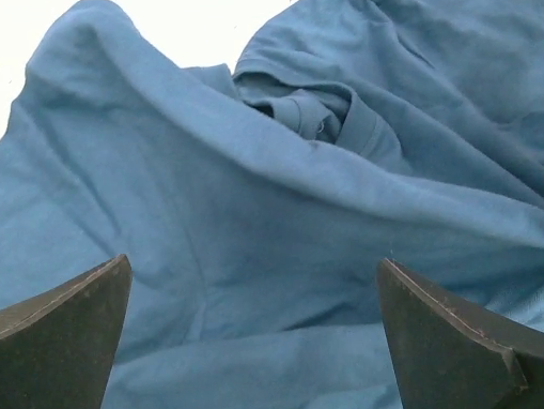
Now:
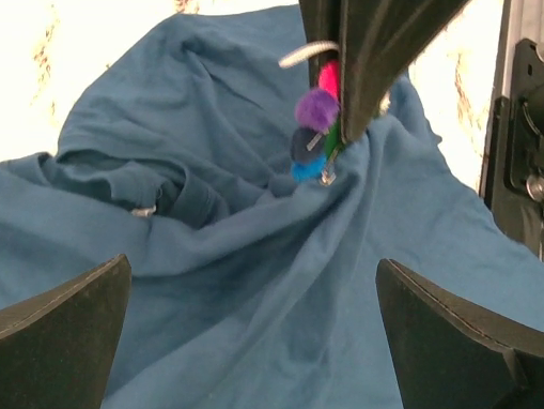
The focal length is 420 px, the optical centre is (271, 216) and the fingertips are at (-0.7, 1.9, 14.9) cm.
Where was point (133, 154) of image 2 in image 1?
[303, 82]
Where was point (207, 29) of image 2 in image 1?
out of view
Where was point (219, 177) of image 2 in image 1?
[389, 113]
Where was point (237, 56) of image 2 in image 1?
[414, 14]
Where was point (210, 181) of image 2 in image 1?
[379, 113]
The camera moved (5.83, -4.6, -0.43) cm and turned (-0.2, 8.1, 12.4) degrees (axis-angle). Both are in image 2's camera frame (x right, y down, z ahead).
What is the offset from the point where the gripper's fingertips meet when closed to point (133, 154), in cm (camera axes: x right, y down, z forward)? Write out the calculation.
Match in image 1: (303, 82)
Lens distortion: small
Corrected for the turn = (303, 82) rotated by (0.2, -8.1, -12.4) degrees = (214, 83)
Shift in x = 214 - 133 = 81 px
Pixels from centre = 214 - 271 = -57 px
Depth = (focal length * move right - pixels from centre * move ahead) / shift = (420 * 5.83 - (-57) * (-0.43)) / 81 = (2448.6 - 24.51) / 81 = 2424.09 / 81 = 29.9 cm
Right of the camera = (x - centre x) * depth / focal length = (133 - 271) * 29.9 / 420 = -9.8 cm
Down from the camera = (y - centre y) * depth / focal length = (154 - 216) * 29.9 / 420 = -4.4 cm
Offset = (right, down, depth) - fingertips = (-9.8, -4.4, 29.9) - (-0.7, 1.9, 14.9) = (-9.1, -6.3, 15.0) cm
Is that point where the fingertips would close? no
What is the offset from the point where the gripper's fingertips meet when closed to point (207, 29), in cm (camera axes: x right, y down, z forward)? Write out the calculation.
Match in image 1: out of view, so can't triangulate
Estimated depth ~ 33.8 cm
Right of the camera = (x - centre x) * depth / focal length = (207 - 271) * 33.8 / 420 = -5.2 cm
Down from the camera = (y - centre y) * depth / focal length = (29 - 216) * 33.8 / 420 = -15.0 cm
Offset = (right, down, depth) - fingertips = (-5.2, -15.0, 33.8) - (-0.7, 1.9, 14.9) = (-4.5, -16.9, 18.9) cm
Is that point where the fingertips would close? no
